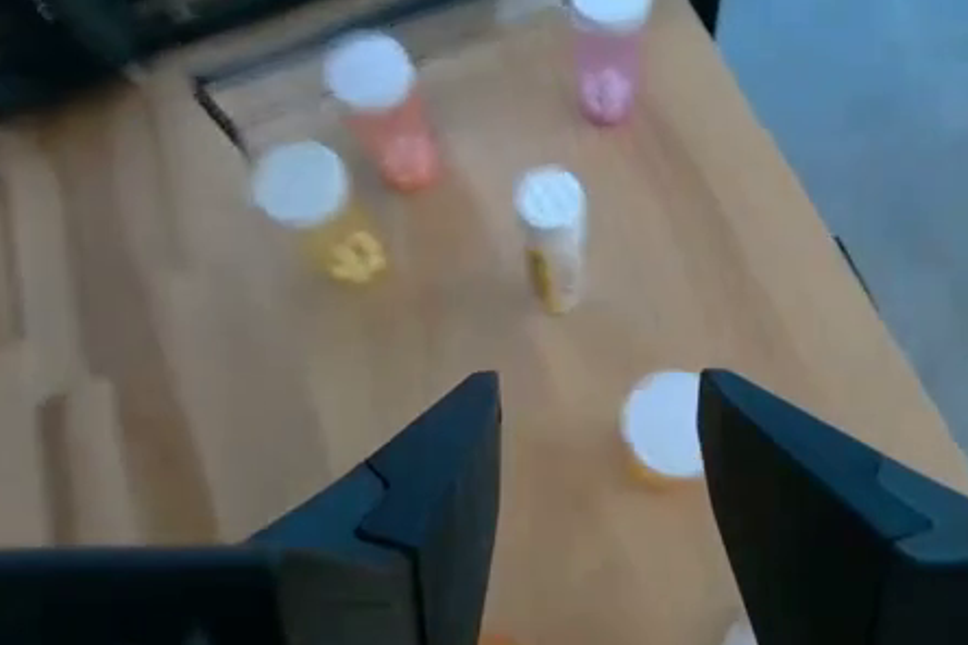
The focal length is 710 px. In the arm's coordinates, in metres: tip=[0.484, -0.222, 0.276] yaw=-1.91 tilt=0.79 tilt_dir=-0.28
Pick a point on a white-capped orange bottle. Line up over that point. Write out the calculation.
White-capped orange bottle: pixel (661, 426)
Going straight down, the gripper lands at: (600, 503)
Offset right in the image ≈ 0.014 m
Offset up in the image ≈ 0.011 m
Image right, in the arm's axes = (cos(yaw), sin(yaw)) = (cos(-1.91), sin(-1.91)) = (-0.333, -0.943)
Image up, in the arm's axes = (-sin(yaw), cos(yaw)) = (0.943, -0.333)
Move = offset right × image right + offset up × image up = 0.014 × (-0.333, -0.943) + 0.011 × (0.943, -0.333) = (0.006, -0.017) m
Target = tip + move = (0.484, -0.222) + (0.006, -0.017) = (0.490, -0.239) m
Length of the move = √(0.006² + (-0.017)²) = 0.018 m
Lined up before moving (within 0.02 m)? 0.018 < 0.02, so yes
